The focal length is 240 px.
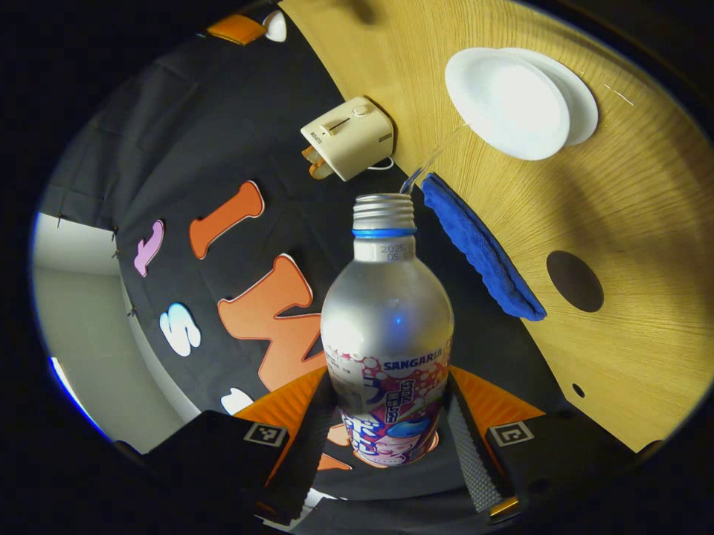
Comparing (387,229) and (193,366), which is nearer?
(387,229)

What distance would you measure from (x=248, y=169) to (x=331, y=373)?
692 mm

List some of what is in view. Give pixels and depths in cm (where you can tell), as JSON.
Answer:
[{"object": "water bottle", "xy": [387, 327]}, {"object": "blue cloth", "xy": [482, 249], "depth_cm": 33.9}, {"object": "coaster", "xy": [575, 281], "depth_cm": 18.5}]

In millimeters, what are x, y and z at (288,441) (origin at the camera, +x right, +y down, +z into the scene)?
(-28, 73, 63)

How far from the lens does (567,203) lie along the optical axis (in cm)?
13.8

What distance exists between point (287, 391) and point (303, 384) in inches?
0.41

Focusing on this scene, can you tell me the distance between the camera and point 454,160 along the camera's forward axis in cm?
29.5

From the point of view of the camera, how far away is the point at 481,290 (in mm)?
470

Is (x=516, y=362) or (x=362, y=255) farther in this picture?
(x=516, y=362)

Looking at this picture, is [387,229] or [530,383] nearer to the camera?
[387,229]

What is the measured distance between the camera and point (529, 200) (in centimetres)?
19.2

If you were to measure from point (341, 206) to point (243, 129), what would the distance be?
0.41m

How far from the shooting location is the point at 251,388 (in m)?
0.58

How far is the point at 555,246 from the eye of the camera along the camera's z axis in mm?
193

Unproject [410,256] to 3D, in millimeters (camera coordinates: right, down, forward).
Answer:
(23, -5, 99)

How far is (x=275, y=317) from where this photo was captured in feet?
1.82

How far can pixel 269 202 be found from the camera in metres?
0.64

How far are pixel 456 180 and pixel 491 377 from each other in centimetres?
48.0
